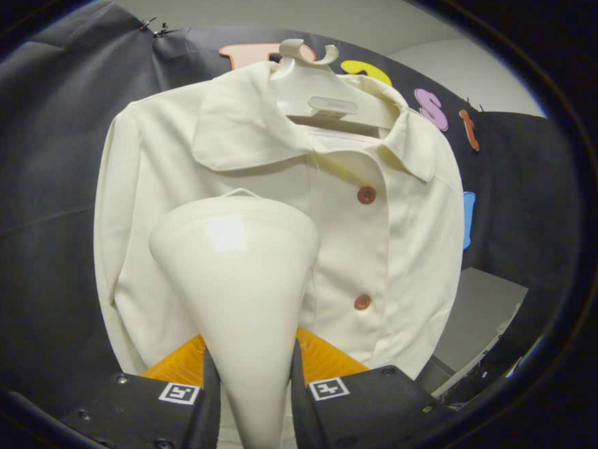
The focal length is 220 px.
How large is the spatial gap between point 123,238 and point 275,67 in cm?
23.1

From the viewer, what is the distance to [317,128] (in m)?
0.163

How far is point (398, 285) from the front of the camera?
18.9cm

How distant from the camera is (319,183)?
0.156 meters

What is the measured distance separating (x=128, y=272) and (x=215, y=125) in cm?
14.1

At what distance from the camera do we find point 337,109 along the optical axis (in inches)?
6.23

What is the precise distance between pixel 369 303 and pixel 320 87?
232 mm

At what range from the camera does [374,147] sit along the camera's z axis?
0.546 feet

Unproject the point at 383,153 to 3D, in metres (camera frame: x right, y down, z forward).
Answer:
(0.076, -0.069, 0.170)

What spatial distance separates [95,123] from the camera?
0.218 meters

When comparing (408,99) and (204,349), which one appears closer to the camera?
(204,349)

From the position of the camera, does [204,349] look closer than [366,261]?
Yes

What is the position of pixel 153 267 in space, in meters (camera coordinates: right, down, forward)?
(-0.102, 0.035, 0.129)

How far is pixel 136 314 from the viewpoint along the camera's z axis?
121mm

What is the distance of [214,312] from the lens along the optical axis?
0.291ft

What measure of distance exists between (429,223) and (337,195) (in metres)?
0.115

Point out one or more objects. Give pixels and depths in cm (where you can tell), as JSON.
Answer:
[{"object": "cream shirt", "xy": [394, 253], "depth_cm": 18.5}, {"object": "white garment steamer", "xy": [237, 273]}, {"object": "white hanger", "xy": [322, 90]}, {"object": "black cloth wall", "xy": [21, 219]}]

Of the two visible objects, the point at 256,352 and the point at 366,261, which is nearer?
the point at 256,352
